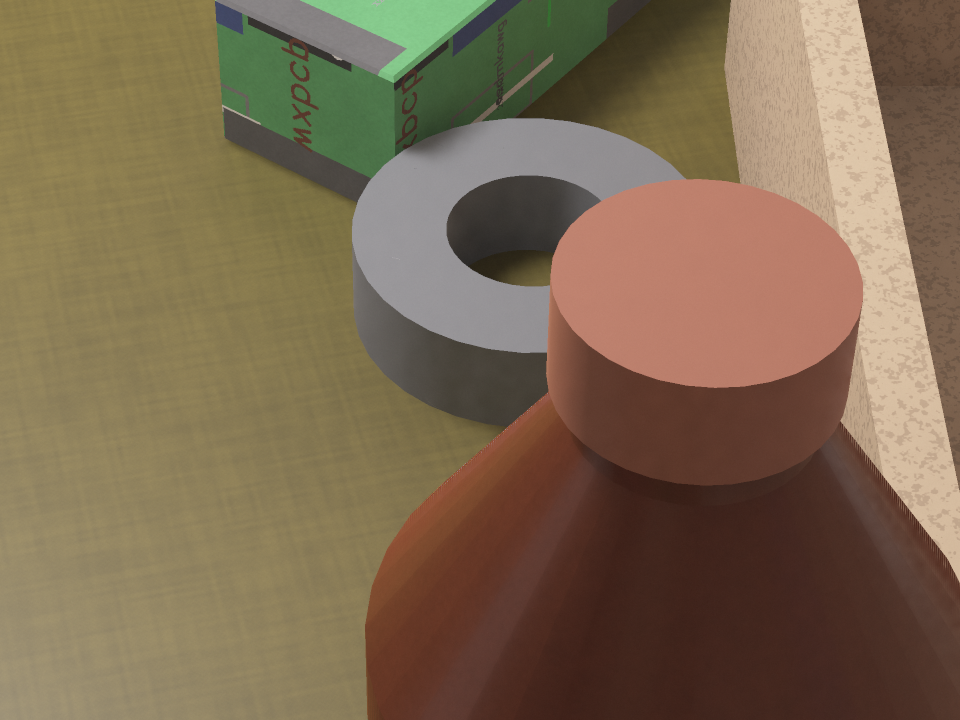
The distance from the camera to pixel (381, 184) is 49.5 cm.
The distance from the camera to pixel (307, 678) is 43.1 cm.
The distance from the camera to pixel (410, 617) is 27.5 cm.
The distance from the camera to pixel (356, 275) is 48.3 cm.
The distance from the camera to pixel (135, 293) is 50.0 cm.
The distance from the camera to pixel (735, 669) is 25.5 cm.
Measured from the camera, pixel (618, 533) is 25.4 cm away.
